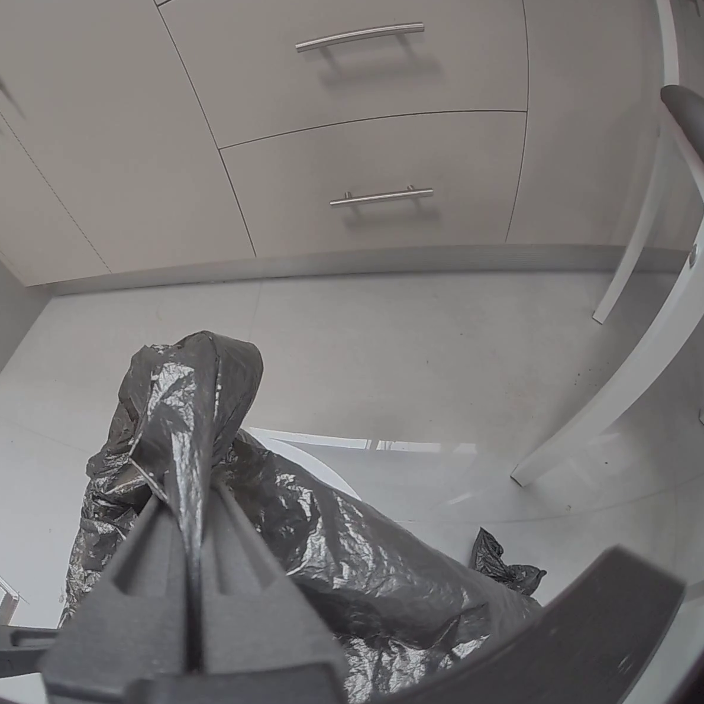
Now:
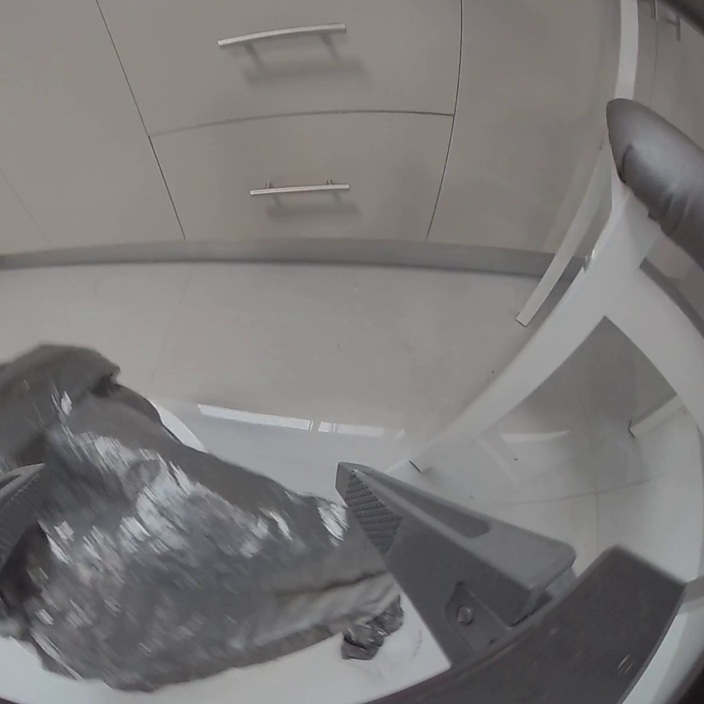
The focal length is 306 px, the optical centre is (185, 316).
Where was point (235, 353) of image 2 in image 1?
[319, 374]
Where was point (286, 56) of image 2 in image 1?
[362, 58]
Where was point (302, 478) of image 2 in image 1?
[402, 505]
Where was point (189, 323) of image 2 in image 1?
[265, 345]
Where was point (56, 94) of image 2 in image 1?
[116, 112]
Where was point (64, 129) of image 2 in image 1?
[125, 147]
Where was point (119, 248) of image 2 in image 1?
[180, 270]
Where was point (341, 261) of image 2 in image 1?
[415, 270]
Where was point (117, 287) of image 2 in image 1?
[181, 310]
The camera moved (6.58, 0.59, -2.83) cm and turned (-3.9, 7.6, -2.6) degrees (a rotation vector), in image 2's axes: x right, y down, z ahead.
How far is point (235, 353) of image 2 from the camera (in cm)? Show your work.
In image 1: (319, 374)
Lens distortion: too large to triangulate
Estimated depth ≈ 55.4 cm
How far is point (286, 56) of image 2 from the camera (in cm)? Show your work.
In image 1: (362, 58)
Lens distortion: too large to triangulate
Estimated depth ≈ 30.3 cm
